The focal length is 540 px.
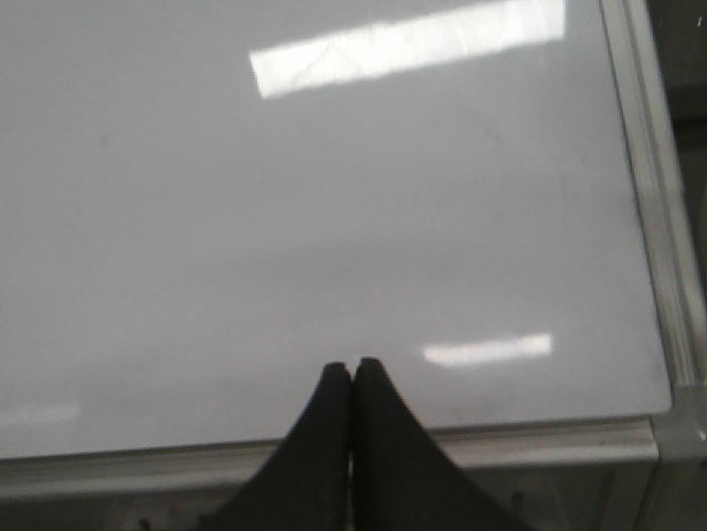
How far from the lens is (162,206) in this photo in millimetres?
266

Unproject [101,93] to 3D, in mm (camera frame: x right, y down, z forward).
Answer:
(-131, -82, 278)

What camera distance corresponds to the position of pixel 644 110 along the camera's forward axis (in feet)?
0.847

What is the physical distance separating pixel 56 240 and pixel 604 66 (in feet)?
0.915

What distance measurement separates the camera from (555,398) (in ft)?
0.780

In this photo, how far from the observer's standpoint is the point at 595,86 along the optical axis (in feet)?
0.851

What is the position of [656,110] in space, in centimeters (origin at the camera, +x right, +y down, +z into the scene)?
(14.1, -6.8, 25.8)

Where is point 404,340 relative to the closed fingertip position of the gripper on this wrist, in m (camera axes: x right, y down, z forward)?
(0.021, 0.008, 0.130)

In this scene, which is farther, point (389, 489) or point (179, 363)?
point (179, 363)

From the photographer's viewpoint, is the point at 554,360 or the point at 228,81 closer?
the point at 554,360

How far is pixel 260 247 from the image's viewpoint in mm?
260

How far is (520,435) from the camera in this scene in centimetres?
23.5

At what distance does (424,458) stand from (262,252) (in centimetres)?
19.2

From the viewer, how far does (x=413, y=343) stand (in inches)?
9.71

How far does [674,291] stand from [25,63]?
335 millimetres

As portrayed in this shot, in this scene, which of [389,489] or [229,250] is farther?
[229,250]

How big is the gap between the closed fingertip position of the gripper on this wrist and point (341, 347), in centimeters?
13.3

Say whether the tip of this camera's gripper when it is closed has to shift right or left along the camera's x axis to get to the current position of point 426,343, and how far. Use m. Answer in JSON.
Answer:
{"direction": "right", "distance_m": 0.031}

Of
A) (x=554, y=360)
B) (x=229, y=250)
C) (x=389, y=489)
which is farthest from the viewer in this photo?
(x=229, y=250)

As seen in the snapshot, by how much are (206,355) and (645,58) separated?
256mm

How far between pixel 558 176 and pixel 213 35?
18.5 cm

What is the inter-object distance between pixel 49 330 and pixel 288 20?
192 millimetres

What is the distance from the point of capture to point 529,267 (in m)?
0.247

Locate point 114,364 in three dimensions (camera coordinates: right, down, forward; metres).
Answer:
(-0.115, 0.052, 0.256)

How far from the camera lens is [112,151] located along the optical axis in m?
0.273

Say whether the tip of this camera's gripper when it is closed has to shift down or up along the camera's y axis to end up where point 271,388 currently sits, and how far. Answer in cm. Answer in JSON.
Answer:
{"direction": "down", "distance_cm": 3.0}

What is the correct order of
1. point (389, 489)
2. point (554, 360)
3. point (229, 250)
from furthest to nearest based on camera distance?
point (229, 250) > point (554, 360) > point (389, 489)
